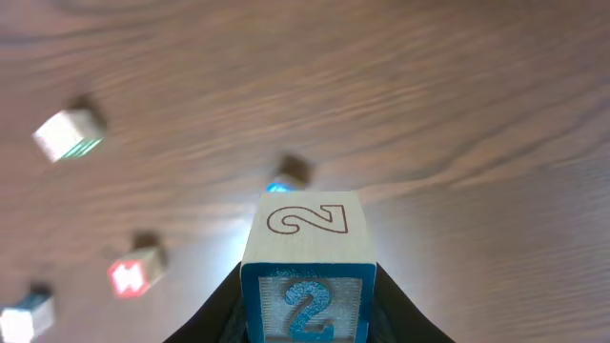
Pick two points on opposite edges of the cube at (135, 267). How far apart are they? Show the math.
True size ≈ 4.1 cm
Edge pixels: (131, 252), (144, 293)
Size in the image = sqrt((144 - 131)^2 + (293 - 252)^2) = 43 px
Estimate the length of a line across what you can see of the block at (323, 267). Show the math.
True size ≈ 2.9 cm
Edge pixels: (241, 267), (376, 267)
Size in the image = 376 - 241 = 135 px
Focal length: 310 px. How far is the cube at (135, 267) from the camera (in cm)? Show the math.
Distance = focal length * true size / size in the image = 310 * 4.1 / 43 = 29.6 cm
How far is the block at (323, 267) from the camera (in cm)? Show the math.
Distance = focal length * true size / size in the image = 310 * 2.9 / 135 = 6.7 cm
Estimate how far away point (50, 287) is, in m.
0.34
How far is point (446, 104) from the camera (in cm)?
24.5
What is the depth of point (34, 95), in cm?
29.4
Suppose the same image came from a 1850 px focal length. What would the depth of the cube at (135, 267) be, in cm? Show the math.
Distance = focal length * true size / size in the image = 1850 * 4.1 / 43 = 176.4 cm
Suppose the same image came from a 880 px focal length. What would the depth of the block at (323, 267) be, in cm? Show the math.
Distance = focal length * true size / size in the image = 880 * 2.9 / 135 = 18.9 cm
